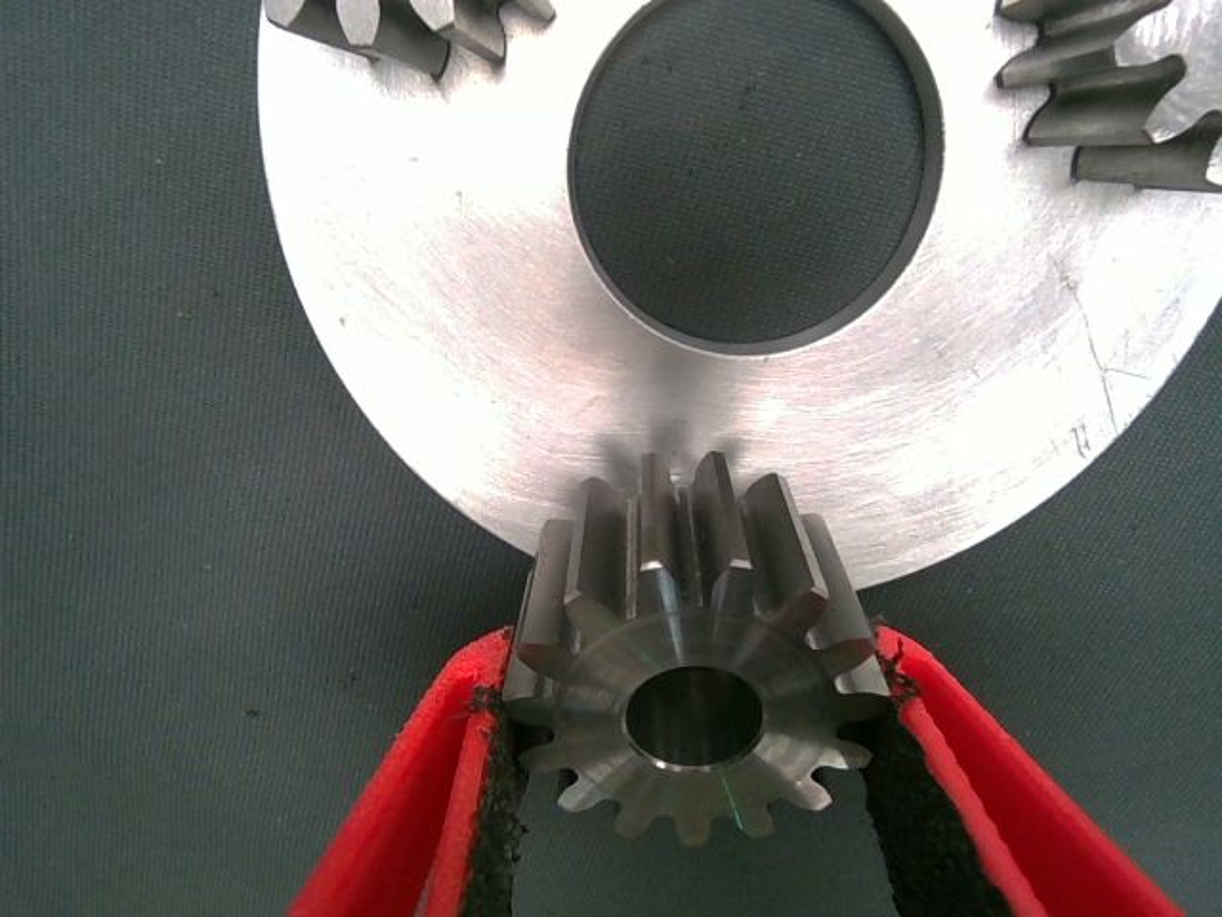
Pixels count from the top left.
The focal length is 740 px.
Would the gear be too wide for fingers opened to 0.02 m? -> yes
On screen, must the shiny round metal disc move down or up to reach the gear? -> down
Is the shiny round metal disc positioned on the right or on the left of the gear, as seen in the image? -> right
